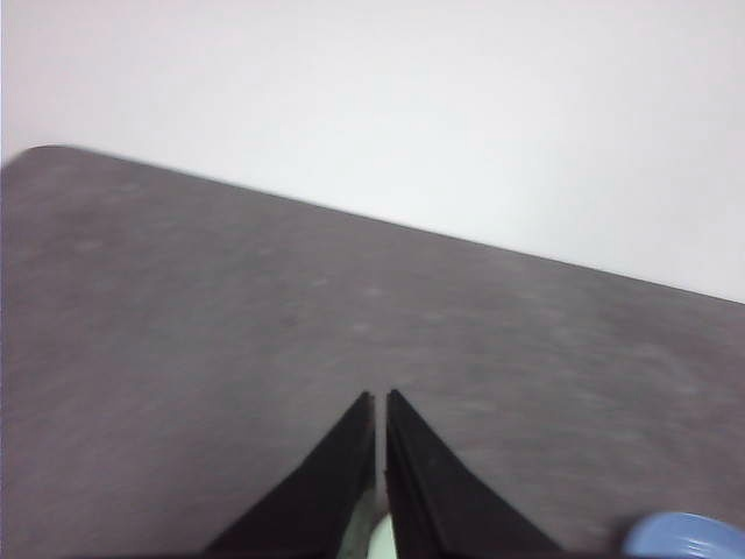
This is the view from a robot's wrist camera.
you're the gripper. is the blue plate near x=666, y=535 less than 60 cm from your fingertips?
Yes
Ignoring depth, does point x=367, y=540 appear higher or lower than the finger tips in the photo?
Lower
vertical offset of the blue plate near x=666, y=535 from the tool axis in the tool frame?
Down by 27.8 cm
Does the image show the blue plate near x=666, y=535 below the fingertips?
Yes
